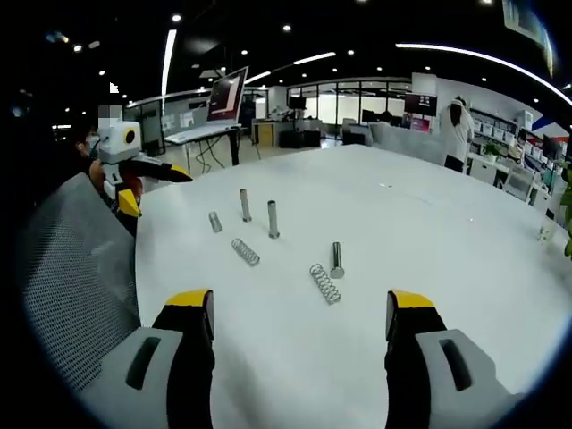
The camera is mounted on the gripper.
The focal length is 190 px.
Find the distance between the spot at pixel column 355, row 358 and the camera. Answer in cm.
12.2 cm
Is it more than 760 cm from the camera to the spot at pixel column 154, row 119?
No
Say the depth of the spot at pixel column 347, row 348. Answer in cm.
13.2 cm
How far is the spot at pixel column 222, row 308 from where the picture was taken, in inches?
6.7 in
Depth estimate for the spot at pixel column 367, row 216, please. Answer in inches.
12.6 in
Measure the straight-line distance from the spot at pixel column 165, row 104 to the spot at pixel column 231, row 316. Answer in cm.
615.8 cm
